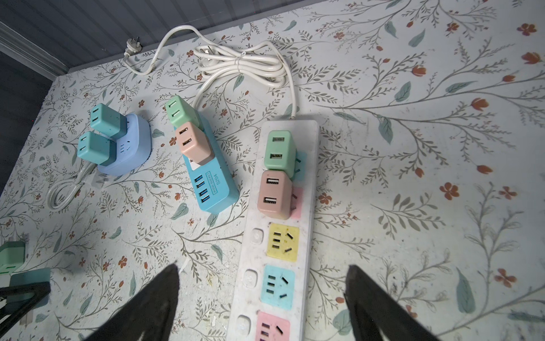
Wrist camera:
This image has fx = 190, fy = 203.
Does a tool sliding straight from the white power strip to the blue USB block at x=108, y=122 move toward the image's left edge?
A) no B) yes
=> B) yes
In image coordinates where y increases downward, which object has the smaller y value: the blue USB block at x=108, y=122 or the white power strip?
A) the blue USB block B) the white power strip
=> A) the blue USB block
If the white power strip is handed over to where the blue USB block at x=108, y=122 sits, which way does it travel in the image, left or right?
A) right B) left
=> B) left
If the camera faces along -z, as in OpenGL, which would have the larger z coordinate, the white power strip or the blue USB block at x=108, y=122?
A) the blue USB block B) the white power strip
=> B) the white power strip
